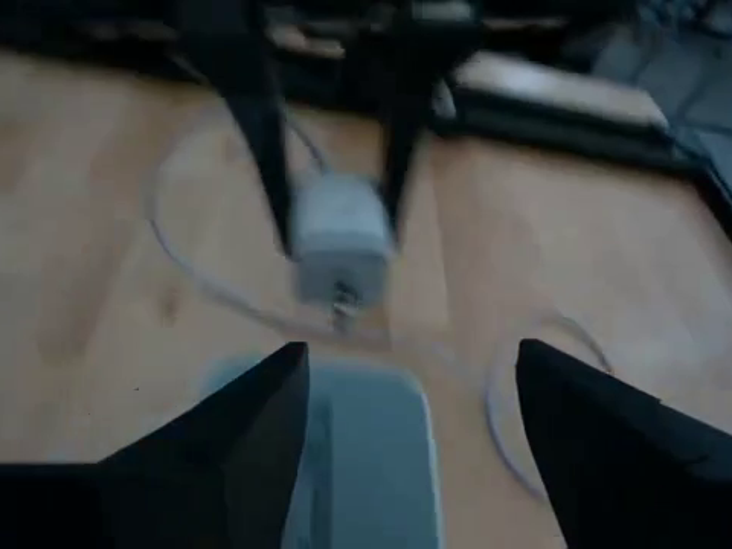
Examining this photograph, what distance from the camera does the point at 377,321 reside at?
1.055 feet

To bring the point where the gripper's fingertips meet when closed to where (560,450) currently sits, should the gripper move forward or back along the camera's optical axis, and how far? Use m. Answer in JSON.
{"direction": "back", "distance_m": 0.026}

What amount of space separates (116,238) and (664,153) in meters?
0.522

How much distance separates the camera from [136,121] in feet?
1.282

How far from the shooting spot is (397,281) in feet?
1.137

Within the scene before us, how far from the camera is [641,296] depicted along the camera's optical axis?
391mm

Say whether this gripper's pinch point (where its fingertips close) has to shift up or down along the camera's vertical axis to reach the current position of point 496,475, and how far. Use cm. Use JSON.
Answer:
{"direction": "down", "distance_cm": 9.2}

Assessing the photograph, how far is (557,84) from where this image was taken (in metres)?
0.588

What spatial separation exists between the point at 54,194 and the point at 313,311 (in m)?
0.194

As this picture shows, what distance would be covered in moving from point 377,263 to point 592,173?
1.344 ft

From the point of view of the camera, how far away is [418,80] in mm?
165

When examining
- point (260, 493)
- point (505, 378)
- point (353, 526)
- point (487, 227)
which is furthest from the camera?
point (487, 227)

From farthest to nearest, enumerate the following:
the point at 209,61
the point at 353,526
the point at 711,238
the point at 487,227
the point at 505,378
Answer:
the point at 711,238 → the point at 487,227 → the point at 505,378 → the point at 209,61 → the point at 353,526

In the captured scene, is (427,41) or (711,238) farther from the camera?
(711,238)

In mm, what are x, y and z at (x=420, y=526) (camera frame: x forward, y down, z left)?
(109, 56, -12)

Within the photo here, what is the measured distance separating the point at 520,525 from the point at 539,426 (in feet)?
0.664

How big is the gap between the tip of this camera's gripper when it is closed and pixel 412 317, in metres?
0.221

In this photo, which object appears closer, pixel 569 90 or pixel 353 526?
pixel 353 526

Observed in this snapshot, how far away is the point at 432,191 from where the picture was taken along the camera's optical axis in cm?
41.7

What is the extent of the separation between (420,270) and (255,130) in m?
0.210

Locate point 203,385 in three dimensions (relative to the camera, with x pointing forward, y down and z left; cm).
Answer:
(26.8, 6.0, 8.9)

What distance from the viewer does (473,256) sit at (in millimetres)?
377

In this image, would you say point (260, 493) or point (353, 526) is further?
point (353, 526)

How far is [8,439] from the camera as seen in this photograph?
23.0 cm

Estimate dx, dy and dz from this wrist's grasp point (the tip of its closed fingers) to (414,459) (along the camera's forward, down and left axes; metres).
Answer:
(0.009, 0.026, -0.002)

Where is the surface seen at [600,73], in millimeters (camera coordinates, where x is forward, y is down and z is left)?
(2827, -1155, -1348)

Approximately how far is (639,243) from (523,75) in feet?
0.870
